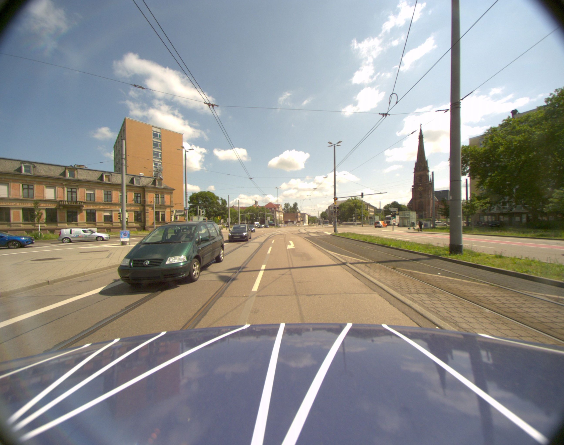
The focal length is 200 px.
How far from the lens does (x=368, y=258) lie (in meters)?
9.52

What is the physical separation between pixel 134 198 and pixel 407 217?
67877mm

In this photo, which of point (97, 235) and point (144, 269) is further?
point (97, 235)

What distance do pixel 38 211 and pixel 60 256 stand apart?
134 ft

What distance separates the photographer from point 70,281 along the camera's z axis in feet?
20.6

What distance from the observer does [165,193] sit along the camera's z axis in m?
49.5

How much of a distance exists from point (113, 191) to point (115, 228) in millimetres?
8170

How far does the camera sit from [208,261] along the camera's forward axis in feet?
22.1

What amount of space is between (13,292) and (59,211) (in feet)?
158

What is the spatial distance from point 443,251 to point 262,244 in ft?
37.9

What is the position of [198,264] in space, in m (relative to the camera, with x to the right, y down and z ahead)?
(-2.48, 1.17, 5.80)

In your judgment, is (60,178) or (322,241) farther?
(60,178)

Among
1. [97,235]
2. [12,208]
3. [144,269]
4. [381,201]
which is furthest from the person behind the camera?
[381,201]

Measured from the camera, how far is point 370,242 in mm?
14142

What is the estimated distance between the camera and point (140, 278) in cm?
456

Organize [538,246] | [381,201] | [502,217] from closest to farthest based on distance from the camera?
1. [538,246]
2. [502,217]
3. [381,201]

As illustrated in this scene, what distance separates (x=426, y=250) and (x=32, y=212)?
58271mm

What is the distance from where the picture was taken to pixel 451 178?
26.2 ft

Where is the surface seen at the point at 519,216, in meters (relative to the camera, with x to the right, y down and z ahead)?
(53.43, -1.89, 44.82)

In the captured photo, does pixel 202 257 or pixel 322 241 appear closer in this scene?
pixel 202 257

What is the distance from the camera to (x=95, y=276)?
713 centimetres

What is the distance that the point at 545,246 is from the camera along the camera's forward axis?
41.8ft

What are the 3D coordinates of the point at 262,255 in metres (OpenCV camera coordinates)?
(-1.12, 1.66, 10.75)
